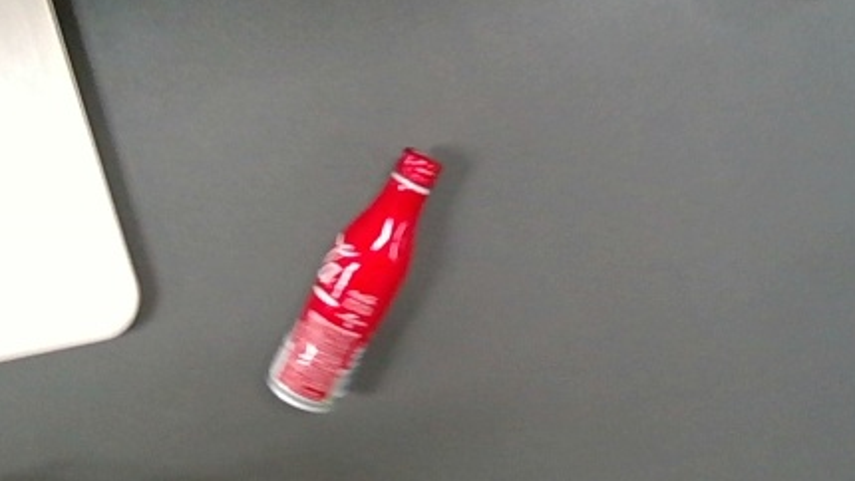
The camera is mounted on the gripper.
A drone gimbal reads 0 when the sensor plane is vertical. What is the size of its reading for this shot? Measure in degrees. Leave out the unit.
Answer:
79
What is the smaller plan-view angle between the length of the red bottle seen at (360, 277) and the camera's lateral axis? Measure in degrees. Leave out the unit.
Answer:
62
